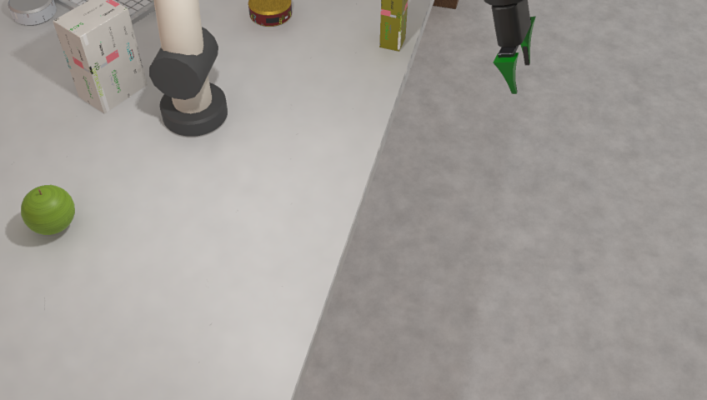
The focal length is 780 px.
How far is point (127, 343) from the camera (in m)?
1.06
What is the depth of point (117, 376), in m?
1.03
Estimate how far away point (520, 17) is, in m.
1.08
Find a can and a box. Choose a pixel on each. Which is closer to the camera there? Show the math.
Can: pixel (270, 12), depth ≈ 150.5 cm
Box: pixel (101, 52), depth ≈ 129.1 cm
Comparison: 129.1 < 150.5
Closer: box
